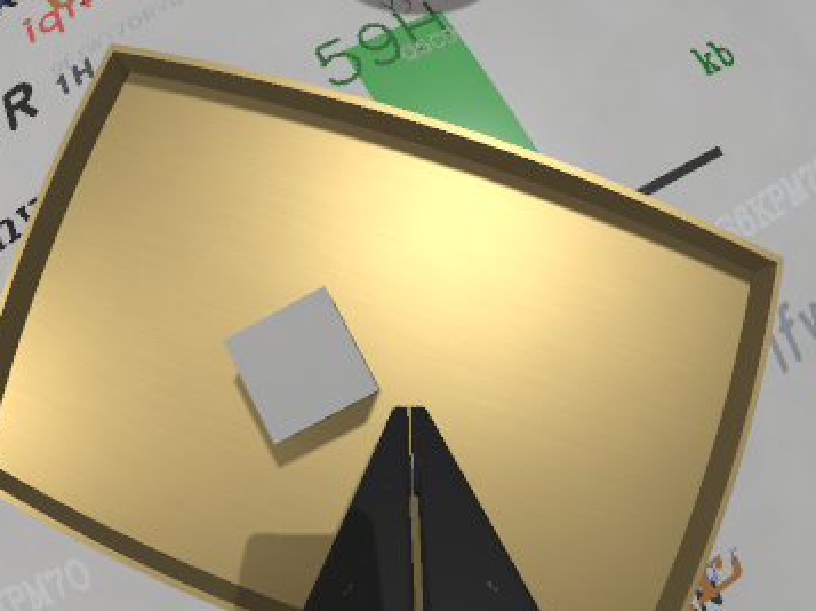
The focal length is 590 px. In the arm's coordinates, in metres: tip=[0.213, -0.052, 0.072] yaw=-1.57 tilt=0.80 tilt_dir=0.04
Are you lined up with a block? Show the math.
Block: pixel (300, 364)
Where the gripper would land, going straight down: (405, 407)
Error right in the picture: about -0.026 m
Error up in the picture: about 0.011 m
Picture right, in the arm's axes = (cos(yaw), sin(yaw)) = (cos(-1.57), sin(-1.57)) = (0.001, -1.000)
Picture up, in the arm's axes = (-sin(yaw), cos(yaw)) = (1.000, 0.001)
Move = error right * picture right + error up * picture up = -0.026 * (0.001, -1.000) + 0.011 * (1.000, 0.001) = (0.011, 0.026) m
New position = tip + move = (0.213, -0.052) + (0.011, 0.026) = (0.224, -0.026) m
Distance to move = sqrt(0.011^2 + 0.026^2) = 0.028 m
Lined up (within 0.02 m)? 0.028 >= 0.02, so no
